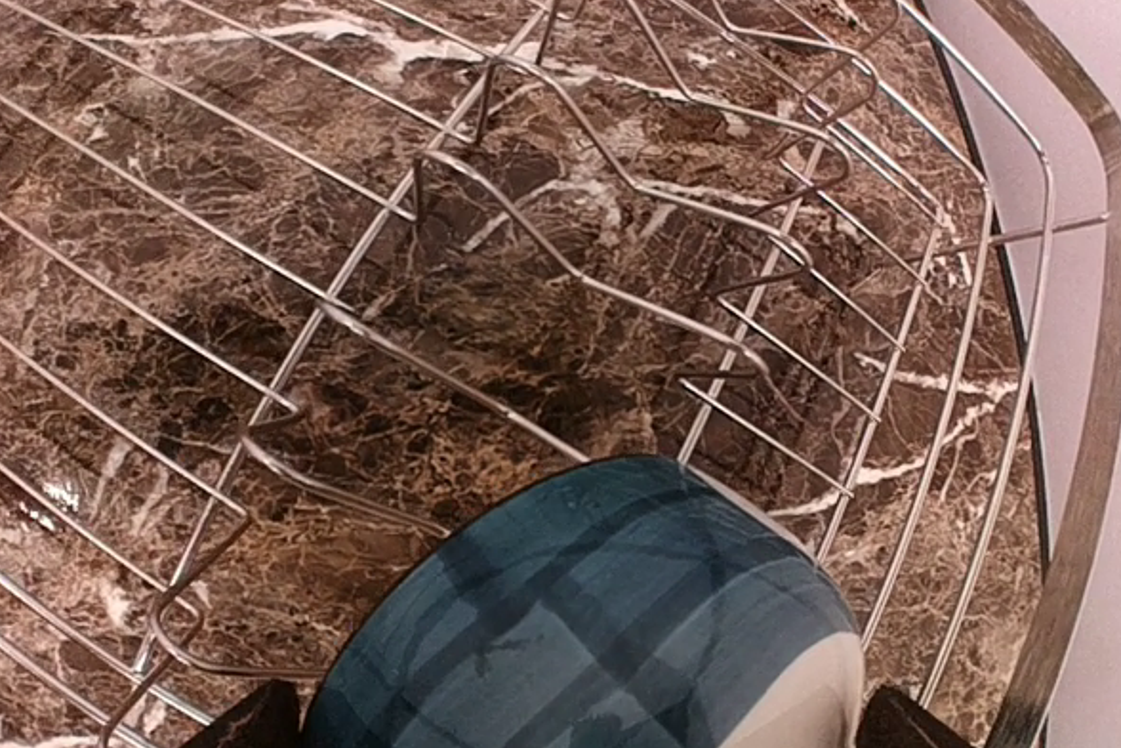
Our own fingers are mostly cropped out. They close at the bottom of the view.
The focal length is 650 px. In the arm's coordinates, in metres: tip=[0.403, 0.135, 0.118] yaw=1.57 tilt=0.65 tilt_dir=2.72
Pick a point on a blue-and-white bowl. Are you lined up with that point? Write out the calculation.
Blue-and-white bowl: pixel (580, 668)
Going straight down, the gripper lands at: (581, 734)
Error right in the picture ≈ -0.009 m
Error up in the picture ≈ 0.019 m
Picture right, in the arm's axes = (cos(yaw), sin(yaw)) = (cos(1.57), sin(1.57)) = (0.001, 1.000)
Picture up, in the arm's axes = (-sin(yaw), cos(yaw)) = (-1.000, 0.001)
Move = error right × picture right + error up × picture up = -0.009 × (0.001, 1.000) + 0.019 × (-1.000, 0.001) = (-0.019, -0.009) m
New position = tip + move = (0.403, 0.135) + (-0.019, -0.009) = (0.384, 0.126) m
Length of the move = √((-0.019)² + (-0.009)²) = 0.021 m
Lined up (within 0.02 m)? 0.021 ≥ 0.02, so no
